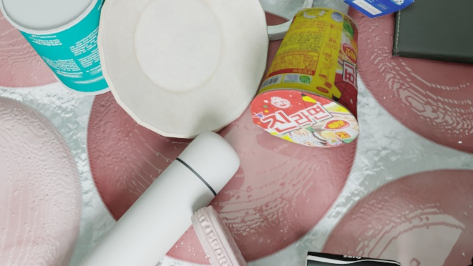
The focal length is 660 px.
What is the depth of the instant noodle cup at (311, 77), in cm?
63.1
